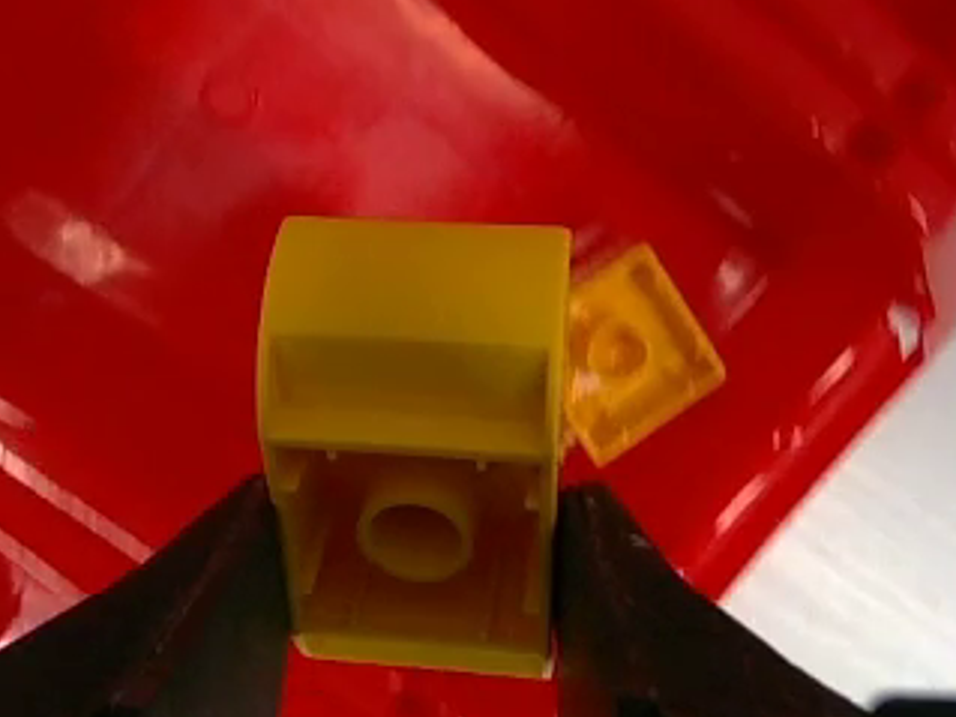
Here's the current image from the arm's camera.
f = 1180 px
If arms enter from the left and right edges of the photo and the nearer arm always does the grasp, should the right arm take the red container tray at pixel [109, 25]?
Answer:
no
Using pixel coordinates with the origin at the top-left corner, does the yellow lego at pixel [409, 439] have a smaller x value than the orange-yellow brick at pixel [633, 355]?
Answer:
yes
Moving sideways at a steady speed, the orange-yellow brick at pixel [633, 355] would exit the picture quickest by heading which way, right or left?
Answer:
right
